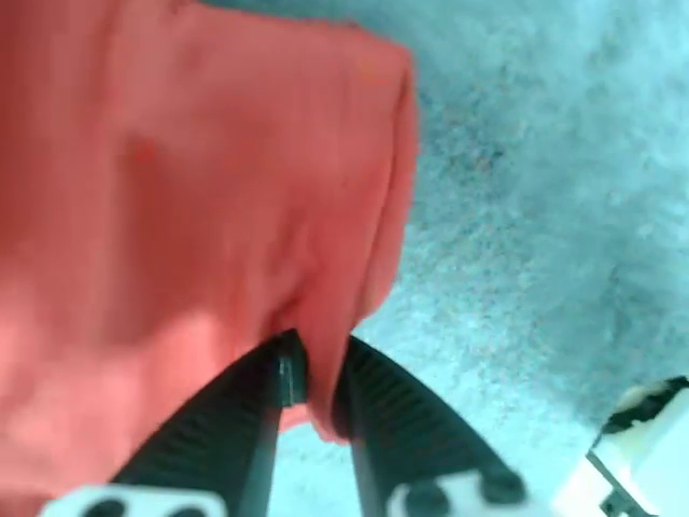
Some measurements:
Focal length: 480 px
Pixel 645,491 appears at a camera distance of 173 mm.
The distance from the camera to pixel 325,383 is 117 mm.
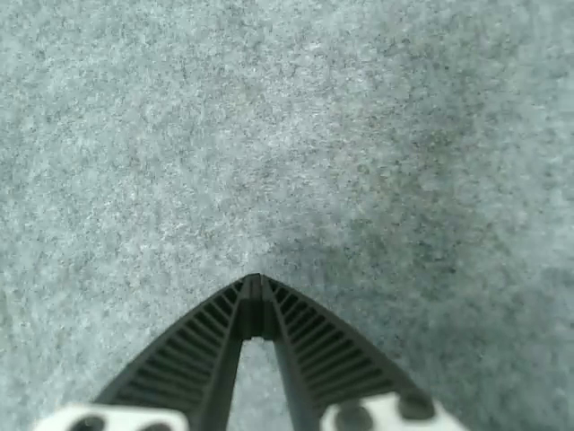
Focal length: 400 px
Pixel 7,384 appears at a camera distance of 170 mm.
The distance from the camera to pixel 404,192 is 151 mm.
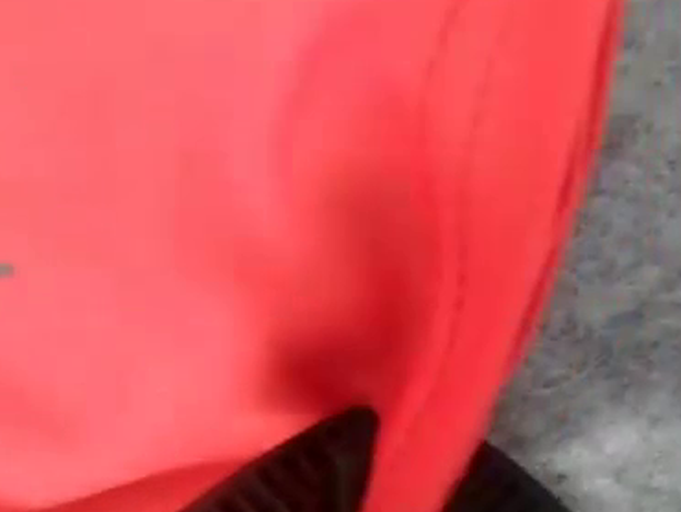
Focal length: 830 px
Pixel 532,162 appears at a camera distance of 103 mm.
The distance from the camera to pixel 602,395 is 111 mm.
